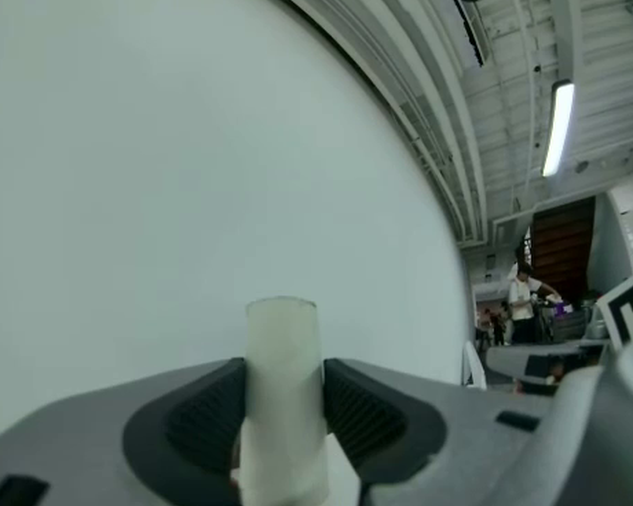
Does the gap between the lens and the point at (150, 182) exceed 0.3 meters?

no

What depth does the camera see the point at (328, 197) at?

44.6 centimeters

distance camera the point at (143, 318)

15.4 centimeters

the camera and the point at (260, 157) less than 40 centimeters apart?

yes

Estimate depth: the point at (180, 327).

17.9 centimeters

